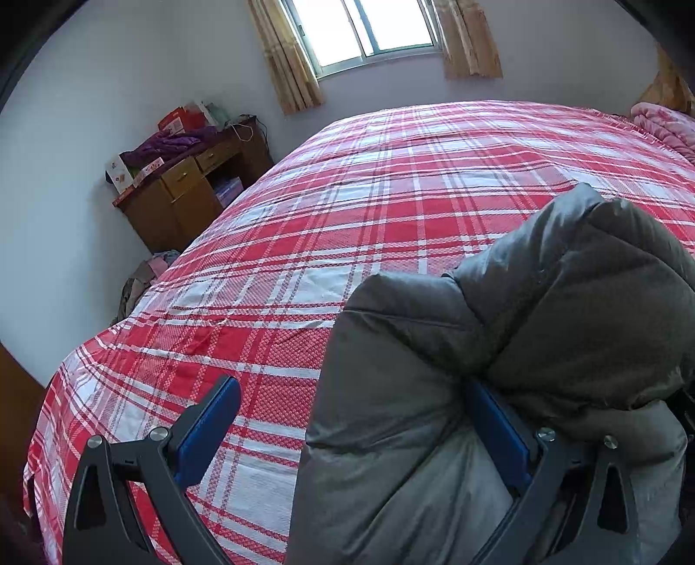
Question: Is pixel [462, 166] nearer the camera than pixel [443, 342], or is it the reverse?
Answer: Pixel [443, 342] is closer.

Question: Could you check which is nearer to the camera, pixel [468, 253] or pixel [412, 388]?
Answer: Pixel [412, 388] is in front.

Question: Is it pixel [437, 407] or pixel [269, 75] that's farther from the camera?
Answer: Pixel [269, 75], by depth.

